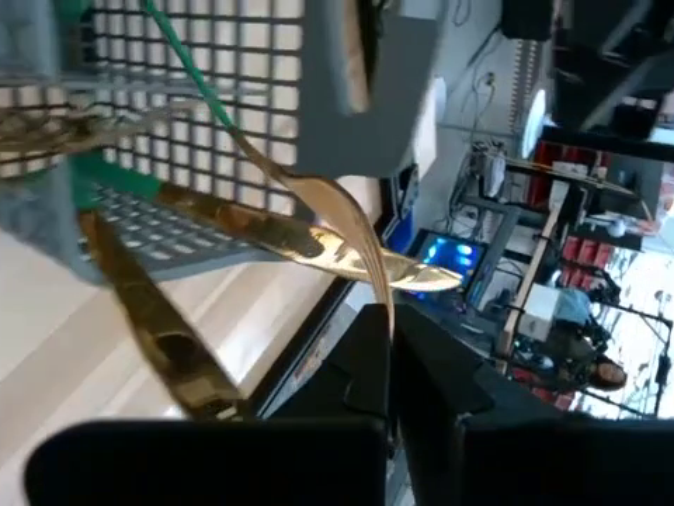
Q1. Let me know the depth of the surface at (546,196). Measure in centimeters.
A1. 432.3 cm

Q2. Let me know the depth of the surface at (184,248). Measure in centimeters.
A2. 17.9 cm

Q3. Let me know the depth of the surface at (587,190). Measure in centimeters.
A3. 383.2 cm

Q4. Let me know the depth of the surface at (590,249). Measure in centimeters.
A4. 382.5 cm

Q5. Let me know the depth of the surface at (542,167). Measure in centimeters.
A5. 435.9 cm

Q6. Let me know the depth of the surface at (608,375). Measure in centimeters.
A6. 336.4 cm

